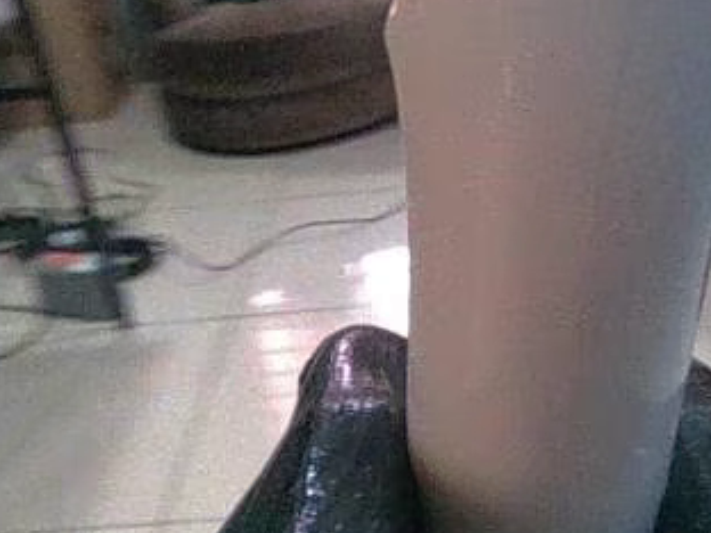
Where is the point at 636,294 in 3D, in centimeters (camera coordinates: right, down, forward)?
(1.8, 0.2, 5.7)

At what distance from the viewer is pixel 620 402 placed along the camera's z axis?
0.060 metres

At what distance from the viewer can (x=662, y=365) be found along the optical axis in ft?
0.199

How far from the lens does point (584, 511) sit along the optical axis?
2.54 inches

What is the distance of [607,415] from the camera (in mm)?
60

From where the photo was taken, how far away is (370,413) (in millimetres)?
71

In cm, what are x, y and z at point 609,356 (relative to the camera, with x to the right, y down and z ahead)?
(1.6, 0.6, 5.8)

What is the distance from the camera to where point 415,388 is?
0.066 m

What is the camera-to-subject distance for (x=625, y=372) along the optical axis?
0.194 ft

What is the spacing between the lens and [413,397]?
6.7 centimetres

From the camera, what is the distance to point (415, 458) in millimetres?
69
